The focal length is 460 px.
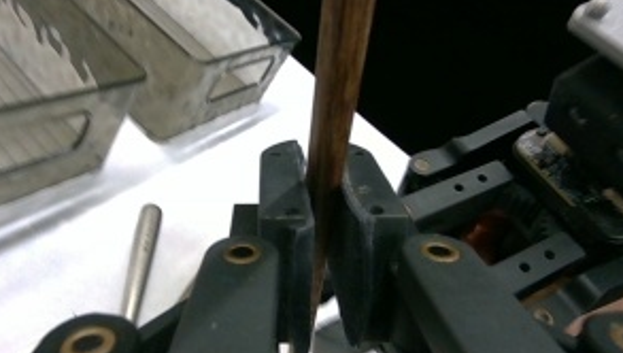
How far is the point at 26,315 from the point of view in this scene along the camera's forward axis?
20.4 cm

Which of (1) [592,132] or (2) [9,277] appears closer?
(1) [592,132]

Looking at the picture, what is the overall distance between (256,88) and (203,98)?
0.084 metres

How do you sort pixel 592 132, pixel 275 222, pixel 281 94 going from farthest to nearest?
pixel 281 94 > pixel 592 132 > pixel 275 222

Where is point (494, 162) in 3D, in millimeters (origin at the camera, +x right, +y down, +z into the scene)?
(71, -6, 187)

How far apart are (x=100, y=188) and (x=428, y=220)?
19.7 centimetres

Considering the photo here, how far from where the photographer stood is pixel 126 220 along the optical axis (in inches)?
10.58

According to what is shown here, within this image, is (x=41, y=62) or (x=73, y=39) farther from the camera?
(x=41, y=62)

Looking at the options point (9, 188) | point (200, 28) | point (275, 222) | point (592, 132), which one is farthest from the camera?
point (200, 28)

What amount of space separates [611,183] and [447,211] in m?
0.053

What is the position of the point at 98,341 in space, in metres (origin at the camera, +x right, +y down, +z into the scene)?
(-0.027, 0.021, 0.057)

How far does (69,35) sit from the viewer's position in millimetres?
263

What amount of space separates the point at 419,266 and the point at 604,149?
0.123 meters

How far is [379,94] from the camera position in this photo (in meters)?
1.103

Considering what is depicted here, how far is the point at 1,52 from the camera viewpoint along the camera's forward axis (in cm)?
29.5

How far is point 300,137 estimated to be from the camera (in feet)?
1.458

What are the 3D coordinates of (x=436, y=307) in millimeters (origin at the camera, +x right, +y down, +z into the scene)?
(16, 16, 61)

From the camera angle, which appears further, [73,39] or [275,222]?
[73,39]

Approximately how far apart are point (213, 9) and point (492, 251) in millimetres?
348

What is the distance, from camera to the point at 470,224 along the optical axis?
195mm

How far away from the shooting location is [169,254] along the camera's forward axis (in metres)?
0.271

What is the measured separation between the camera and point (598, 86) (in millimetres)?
155

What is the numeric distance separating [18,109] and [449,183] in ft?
0.581
